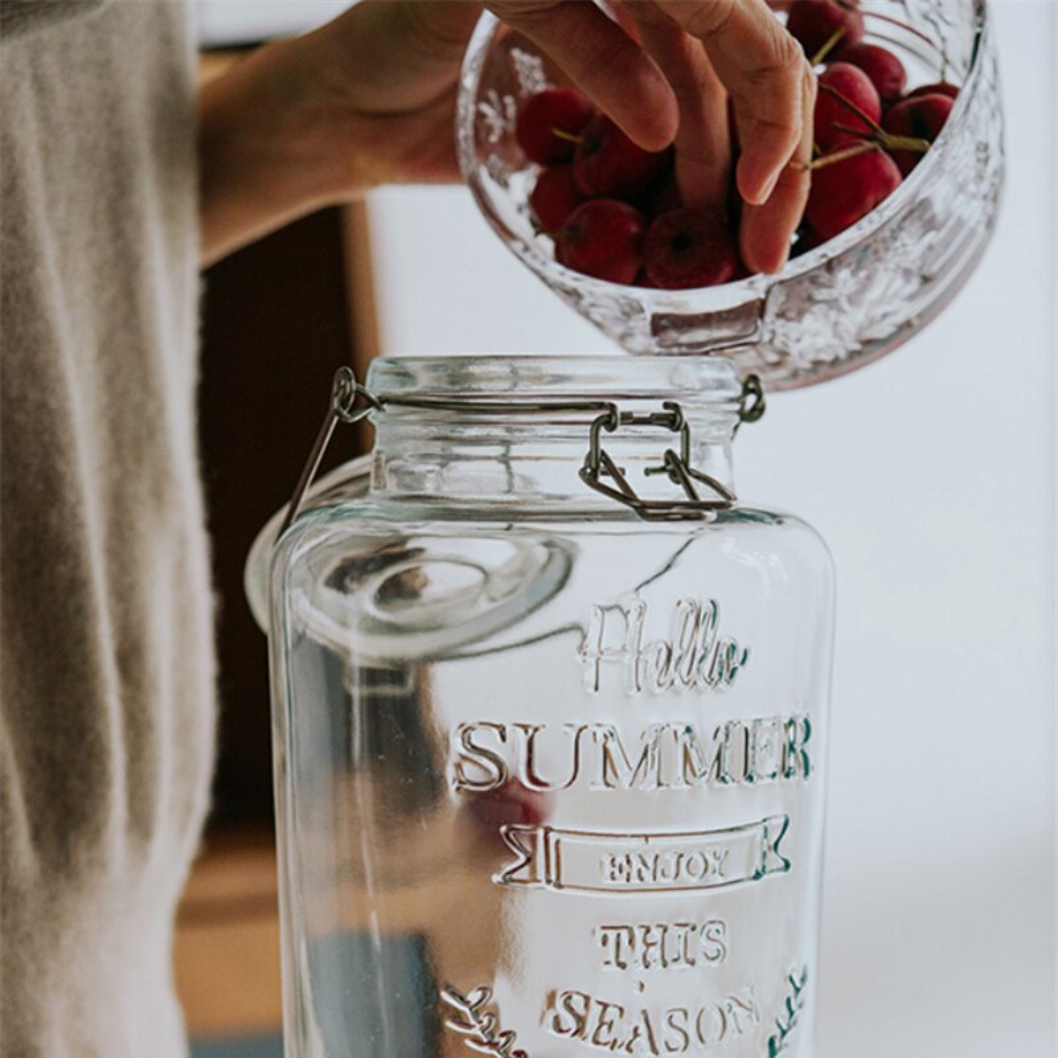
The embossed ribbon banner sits 24.6 inches from the camera.
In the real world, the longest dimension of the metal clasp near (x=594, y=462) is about 4.6 inches.
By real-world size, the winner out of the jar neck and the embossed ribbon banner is the jar neck.
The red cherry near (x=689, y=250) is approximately 1.1 inches in width.
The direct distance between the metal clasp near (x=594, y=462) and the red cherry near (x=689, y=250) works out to 3.8 inches.
